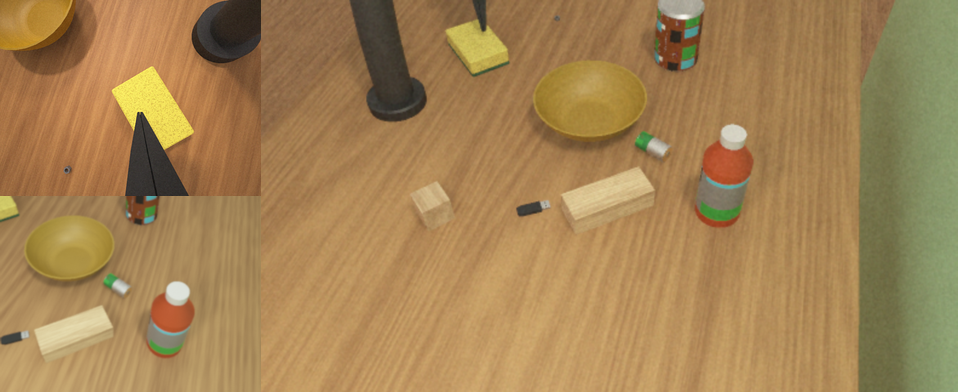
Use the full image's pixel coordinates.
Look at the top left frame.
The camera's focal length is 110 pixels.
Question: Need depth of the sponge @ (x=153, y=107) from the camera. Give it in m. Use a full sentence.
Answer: From where the picture was taken, the sponge @ (x=153, y=107) is about 0.145 m away.

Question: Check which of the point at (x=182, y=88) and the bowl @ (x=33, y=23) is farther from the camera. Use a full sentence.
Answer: From the camera's viewpoint, the farther of the point at (x=182, y=88) and the bowl @ (x=33, y=23) is the bowl @ (x=33, y=23).

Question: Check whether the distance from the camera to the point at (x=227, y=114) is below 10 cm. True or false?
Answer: false

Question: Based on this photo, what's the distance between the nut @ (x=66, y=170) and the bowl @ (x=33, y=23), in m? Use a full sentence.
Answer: The distance from the nut @ (x=66, y=170) to the bowl @ (x=33, y=23) is 0.269 m.

